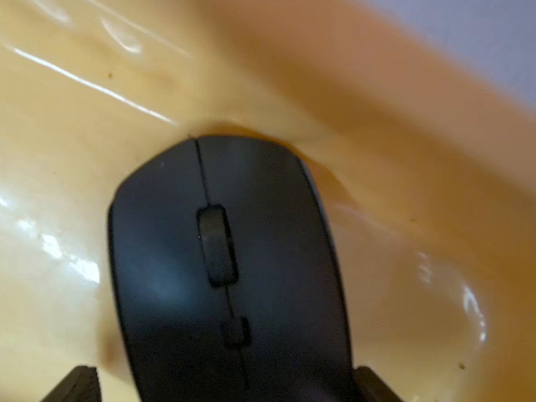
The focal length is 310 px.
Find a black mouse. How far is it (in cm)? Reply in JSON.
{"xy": [228, 288], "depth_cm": 8.0}
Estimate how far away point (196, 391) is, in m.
0.081
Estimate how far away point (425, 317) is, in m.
0.115
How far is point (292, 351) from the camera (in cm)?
8.0
